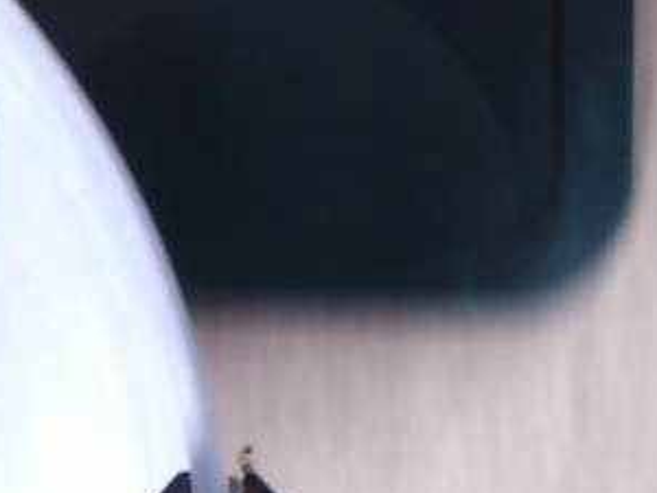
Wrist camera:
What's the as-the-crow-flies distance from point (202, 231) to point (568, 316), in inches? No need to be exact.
Approximately 3 in.
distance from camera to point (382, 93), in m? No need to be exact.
Approximately 0.21 m.
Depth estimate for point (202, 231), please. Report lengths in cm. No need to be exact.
Approximately 23 cm.
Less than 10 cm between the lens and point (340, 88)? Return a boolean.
False
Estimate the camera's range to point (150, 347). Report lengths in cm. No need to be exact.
Approximately 14 cm.
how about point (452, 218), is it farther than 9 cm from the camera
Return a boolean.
True
